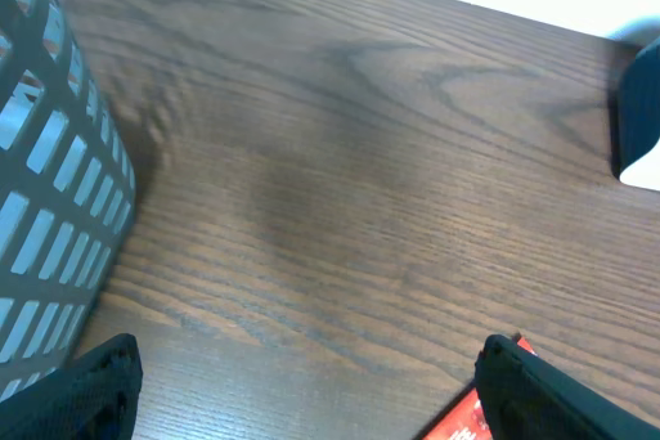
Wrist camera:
Operator: left/right + up/down from the gripper axis to the basket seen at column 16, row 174
(a) 10.1cm right / 2.0cm up
(b) 10.1cm left / 2.0cm up
Robot: b
Operator: fingertips to the basket, forward component along the gripper's pointing direction only?
(a) 3.2cm
(b) 6.4cm
Robot: b
